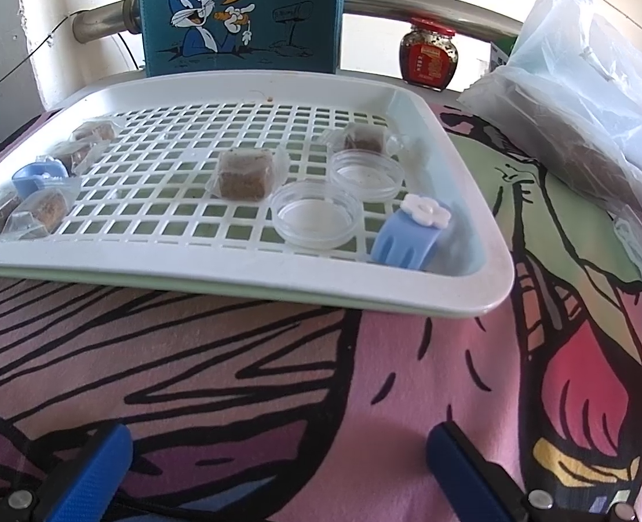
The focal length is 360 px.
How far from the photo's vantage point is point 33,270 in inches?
4.08

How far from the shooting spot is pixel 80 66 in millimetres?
443

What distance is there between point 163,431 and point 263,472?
0.123 feet

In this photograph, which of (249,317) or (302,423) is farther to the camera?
(249,317)

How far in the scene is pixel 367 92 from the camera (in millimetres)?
287

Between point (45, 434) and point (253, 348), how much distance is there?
90mm

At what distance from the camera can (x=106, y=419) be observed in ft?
0.330

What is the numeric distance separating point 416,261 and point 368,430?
0.064m

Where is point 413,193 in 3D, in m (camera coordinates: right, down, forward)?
(0.053, -0.040, 0.197)

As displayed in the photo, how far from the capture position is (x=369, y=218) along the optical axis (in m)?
0.174

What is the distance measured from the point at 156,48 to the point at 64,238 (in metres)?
0.372

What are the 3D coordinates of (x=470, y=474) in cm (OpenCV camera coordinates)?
(4.1, 5.3, 7.5)

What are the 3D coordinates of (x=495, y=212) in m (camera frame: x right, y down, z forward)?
(0.116, -0.035, 0.215)

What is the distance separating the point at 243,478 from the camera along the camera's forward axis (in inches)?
3.69

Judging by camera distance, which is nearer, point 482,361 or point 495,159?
point 482,361

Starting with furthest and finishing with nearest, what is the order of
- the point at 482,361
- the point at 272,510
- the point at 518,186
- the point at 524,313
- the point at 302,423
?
the point at 518,186
the point at 524,313
the point at 482,361
the point at 302,423
the point at 272,510

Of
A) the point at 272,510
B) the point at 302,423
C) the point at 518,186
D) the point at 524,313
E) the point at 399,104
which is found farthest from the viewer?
the point at 399,104

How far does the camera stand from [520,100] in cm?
29.5

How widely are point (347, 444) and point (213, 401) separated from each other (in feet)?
0.159

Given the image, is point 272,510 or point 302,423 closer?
point 272,510

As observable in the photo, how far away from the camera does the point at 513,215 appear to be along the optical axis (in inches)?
8.53

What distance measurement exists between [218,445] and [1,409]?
0.099 metres

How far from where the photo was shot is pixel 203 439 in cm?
10.2
